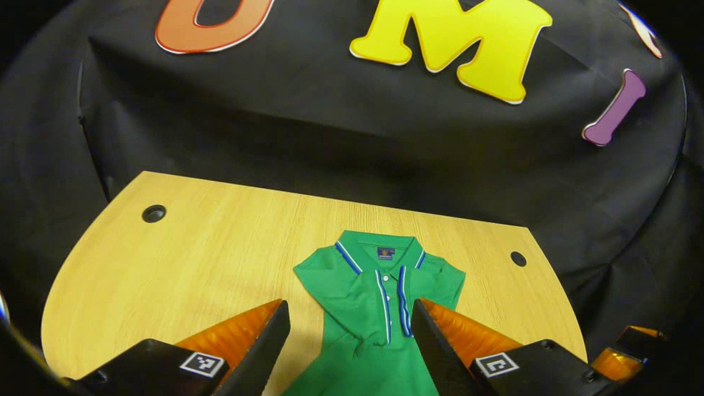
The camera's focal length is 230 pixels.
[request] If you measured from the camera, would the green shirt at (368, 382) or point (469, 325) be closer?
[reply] point (469, 325)
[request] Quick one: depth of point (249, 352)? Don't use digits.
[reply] seven centimetres
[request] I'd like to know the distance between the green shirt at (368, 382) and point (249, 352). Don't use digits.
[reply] twenty-two centimetres
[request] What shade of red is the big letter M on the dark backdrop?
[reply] It isn't red; it's yellow
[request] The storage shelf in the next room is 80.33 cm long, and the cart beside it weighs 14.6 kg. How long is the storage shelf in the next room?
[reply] 80.33 cm
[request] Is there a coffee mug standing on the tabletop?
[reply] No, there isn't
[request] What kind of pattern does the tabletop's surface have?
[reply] Light wood grain
